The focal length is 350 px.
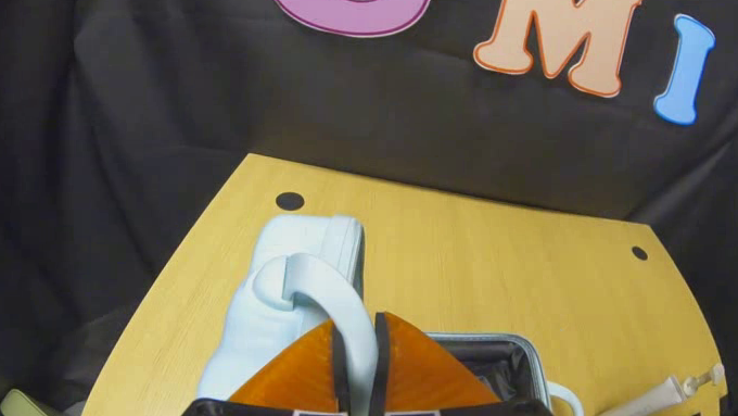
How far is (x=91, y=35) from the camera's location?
17.38 inches

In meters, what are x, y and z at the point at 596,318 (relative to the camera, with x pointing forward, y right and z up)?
(0.509, 0.412, -0.243)

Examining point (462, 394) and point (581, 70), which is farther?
point (581, 70)

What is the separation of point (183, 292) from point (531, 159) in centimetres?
69.9

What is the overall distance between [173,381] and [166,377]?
0.41 inches

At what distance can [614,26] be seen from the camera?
17.08 inches

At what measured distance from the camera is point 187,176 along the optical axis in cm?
74.2

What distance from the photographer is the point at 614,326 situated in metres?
0.49

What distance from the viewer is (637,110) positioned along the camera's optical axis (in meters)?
0.55

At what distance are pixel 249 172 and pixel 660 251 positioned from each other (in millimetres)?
1066

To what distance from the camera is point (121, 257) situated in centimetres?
74.1

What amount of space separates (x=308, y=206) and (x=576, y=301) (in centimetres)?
54.6

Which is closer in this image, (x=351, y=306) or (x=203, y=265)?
(x=351, y=306)

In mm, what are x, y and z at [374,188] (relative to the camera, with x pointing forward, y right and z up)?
(723, 13, 46)

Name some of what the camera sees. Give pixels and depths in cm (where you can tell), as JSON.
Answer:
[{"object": "wooden table", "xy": [455, 264], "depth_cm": 58.9}, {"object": "light-blue suitcase lid", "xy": [266, 307]}, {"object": "white skin care tube", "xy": [648, 401]}]

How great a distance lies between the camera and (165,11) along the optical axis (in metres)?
0.46

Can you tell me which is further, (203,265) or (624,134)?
(624,134)

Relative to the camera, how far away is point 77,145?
54.2cm
